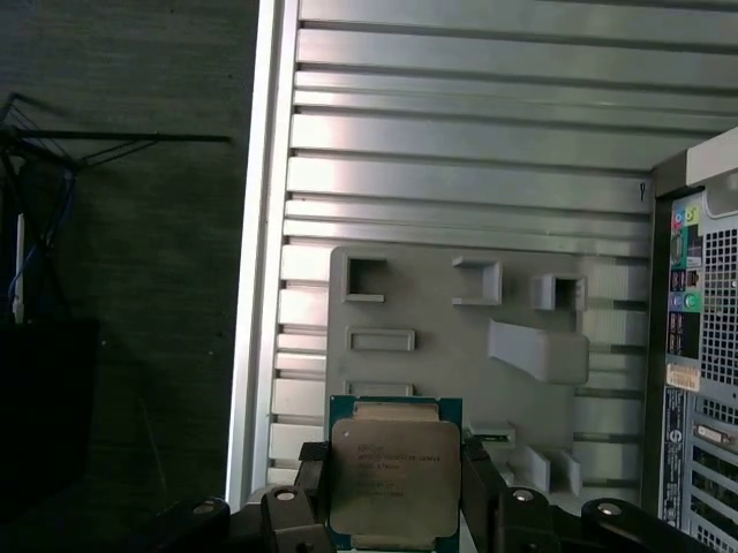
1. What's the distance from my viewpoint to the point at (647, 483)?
38.9 cm
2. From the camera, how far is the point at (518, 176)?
41.3 cm
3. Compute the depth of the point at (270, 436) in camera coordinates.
40.8 cm
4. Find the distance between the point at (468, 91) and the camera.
41.5 cm
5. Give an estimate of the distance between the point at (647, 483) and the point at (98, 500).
136.6 cm
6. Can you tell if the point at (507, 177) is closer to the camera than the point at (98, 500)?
yes
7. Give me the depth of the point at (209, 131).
128.7 cm
